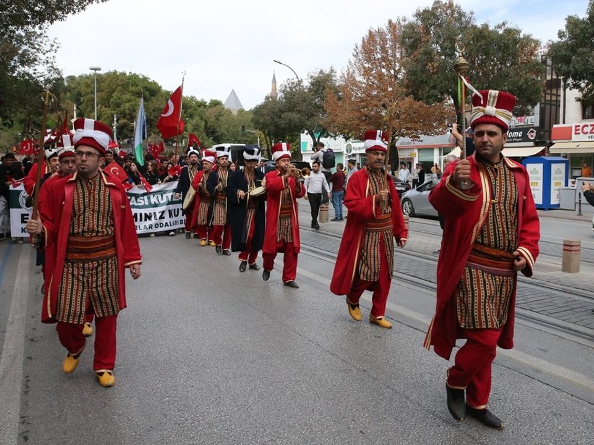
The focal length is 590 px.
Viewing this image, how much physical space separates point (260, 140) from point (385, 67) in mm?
47607

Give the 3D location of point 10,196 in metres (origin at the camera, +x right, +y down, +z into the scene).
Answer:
(-5.91, -0.55, 12.70)

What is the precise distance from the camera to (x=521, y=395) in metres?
4.07

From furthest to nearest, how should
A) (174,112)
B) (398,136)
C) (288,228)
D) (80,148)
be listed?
(398,136) > (174,112) > (288,228) > (80,148)

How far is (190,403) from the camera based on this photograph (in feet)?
13.4

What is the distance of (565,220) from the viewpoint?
58.7 ft

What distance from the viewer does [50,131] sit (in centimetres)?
1200

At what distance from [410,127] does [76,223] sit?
27.6 m

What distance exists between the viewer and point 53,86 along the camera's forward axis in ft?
92.8

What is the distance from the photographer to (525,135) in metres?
36.2

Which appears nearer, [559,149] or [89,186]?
[89,186]

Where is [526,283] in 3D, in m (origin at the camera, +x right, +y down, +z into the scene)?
(3.16, 0.85, 8.00)

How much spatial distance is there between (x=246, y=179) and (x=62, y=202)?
4975 millimetres

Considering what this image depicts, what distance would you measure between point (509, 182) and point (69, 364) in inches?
140

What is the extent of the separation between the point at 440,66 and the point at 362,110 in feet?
25.5

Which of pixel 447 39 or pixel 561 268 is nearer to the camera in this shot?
pixel 561 268

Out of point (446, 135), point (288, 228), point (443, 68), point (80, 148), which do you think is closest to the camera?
point (80, 148)

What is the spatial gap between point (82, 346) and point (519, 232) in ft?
11.2

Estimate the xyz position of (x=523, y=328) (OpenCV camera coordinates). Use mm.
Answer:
(2244, 1053, 5769)

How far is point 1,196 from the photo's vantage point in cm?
1297

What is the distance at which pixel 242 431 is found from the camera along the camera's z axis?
3618mm

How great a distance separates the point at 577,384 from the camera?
428 cm

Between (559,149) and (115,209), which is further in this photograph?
(559,149)
